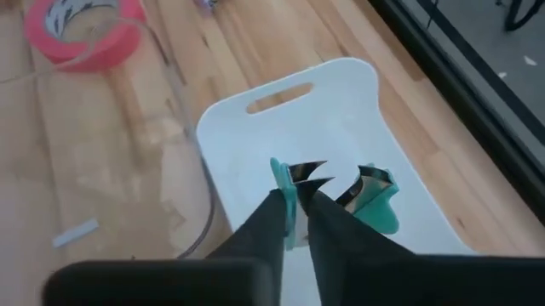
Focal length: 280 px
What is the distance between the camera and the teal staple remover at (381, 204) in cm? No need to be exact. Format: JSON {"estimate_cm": 12}
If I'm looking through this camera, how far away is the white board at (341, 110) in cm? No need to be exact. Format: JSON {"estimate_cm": 26}
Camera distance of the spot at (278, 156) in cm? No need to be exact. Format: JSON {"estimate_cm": 26}
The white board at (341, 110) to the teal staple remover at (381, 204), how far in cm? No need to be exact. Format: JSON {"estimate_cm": 15}
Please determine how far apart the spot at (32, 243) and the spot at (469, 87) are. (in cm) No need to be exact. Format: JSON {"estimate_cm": 43}
